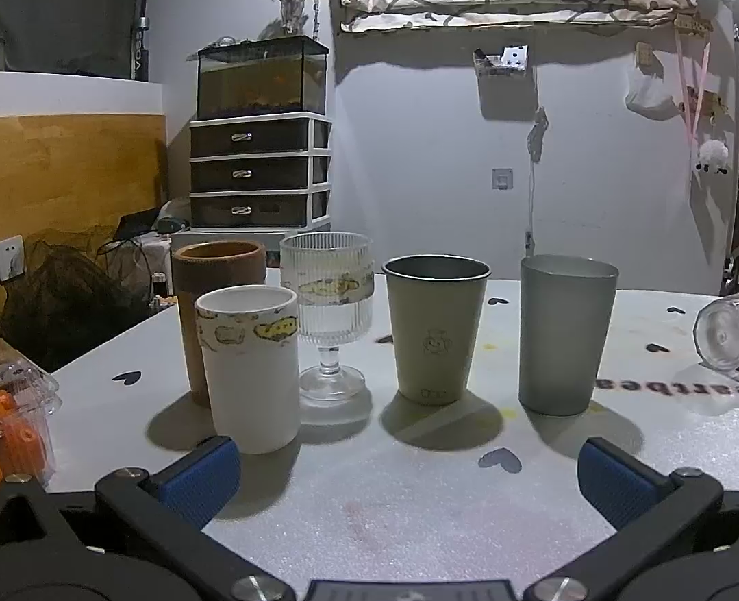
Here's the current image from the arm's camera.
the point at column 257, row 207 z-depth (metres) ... 1.22
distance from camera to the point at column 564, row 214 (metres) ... 1.26
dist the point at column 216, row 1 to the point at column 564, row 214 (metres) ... 1.19
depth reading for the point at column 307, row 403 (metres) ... 0.40
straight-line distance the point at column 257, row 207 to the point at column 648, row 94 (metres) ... 1.04
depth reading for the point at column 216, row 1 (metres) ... 1.31
